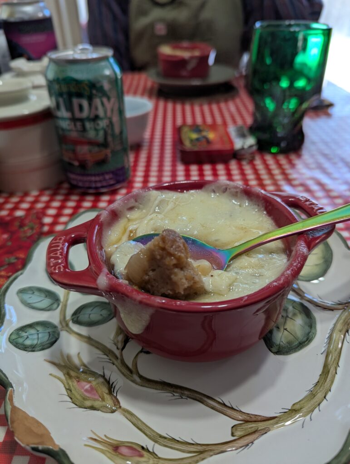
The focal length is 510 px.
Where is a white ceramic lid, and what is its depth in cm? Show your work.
Position in the image: (28, 65)
Edges: (10, 66), (46, 65)
Span in the image = √((46 - 10)² + (66 - 65)²) = 36 px
Physical span ≈ 3.8 cm
Depth = focal length · physical span / span in the image = 510 · 3.8 / 36 = 53.8 cm
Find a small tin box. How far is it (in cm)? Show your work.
Position in the image: (213, 142)
Edges: (178, 143), (256, 142)
Span in the image = √((256 - 178)² + (143 - 142)²) = 78 px
Physical span ≈ 7.8 cm
Depth = focal length · physical span / span in the image = 510 · 7.8 / 78 = 51.0 cm
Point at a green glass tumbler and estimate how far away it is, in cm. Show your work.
Position in the image: (285, 79)
Edges: (273, 152), (295, 21)
Span in the image = √((295 - 273)² + (152 - 21)²) = 133 px
Physical span ≈ 13.1 cm
Depth = focal length · physical span / span in the image = 510 · 13.1 / 133 = 50.2 cm
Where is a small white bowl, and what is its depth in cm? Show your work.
Position in the image: (136, 117)
Edges: (135, 144), (137, 96)
Span in the image = √((137 - 135)² + (144 - 96)²) = 48 px
Physical span ≈ 5.0 cm
Depth = focal length · physical span / span in the image = 510 · 5.0 / 48 = 53.1 cm
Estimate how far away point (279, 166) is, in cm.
50.0
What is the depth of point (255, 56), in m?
0.500
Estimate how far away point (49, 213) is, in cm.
43.7
